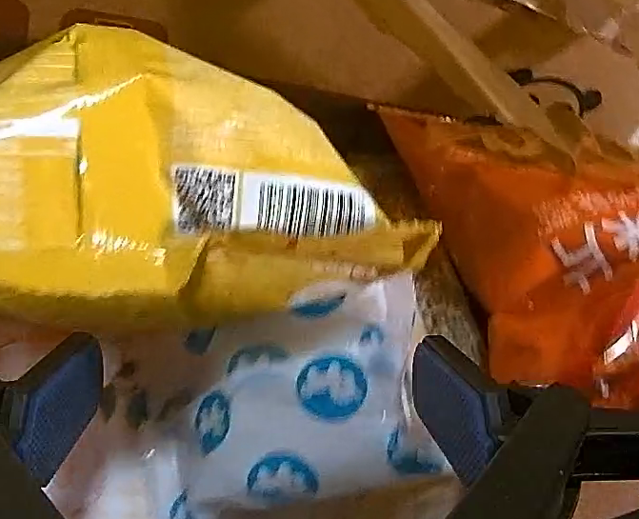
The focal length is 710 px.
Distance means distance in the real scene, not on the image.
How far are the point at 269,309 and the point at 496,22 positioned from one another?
0.12 m

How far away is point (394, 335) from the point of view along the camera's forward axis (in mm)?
174

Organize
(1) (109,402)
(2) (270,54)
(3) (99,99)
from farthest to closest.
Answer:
(2) (270,54) → (1) (109,402) → (3) (99,99)

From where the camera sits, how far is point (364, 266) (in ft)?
0.54

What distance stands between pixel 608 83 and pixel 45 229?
0.669 feet

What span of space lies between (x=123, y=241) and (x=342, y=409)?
6.3cm

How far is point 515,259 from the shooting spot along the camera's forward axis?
0.20 metres

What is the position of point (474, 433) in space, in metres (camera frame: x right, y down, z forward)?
(0.025, 0.028, 0.111)

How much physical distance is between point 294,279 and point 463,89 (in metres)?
0.06

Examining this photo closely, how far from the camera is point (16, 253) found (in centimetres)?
12.9

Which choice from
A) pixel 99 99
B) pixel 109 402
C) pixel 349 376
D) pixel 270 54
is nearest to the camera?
pixel 99 99

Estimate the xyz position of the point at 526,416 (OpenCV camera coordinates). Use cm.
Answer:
(2.9, 2.2, 9.4)

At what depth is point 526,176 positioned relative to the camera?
0.678 feet

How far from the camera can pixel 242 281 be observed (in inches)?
6.22

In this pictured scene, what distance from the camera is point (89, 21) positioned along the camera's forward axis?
19.7 centimetres

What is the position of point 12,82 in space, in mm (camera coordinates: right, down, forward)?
(-67, -38, 143)

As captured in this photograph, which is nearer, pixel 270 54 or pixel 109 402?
pixel 109 402

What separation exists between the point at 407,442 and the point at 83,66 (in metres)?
0.11

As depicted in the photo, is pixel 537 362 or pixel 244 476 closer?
pixel 244 476

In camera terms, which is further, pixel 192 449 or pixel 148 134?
pixel 192 449

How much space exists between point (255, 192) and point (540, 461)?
0.09m

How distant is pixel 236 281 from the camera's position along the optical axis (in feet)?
0.52

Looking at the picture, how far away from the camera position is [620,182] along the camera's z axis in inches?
8.02
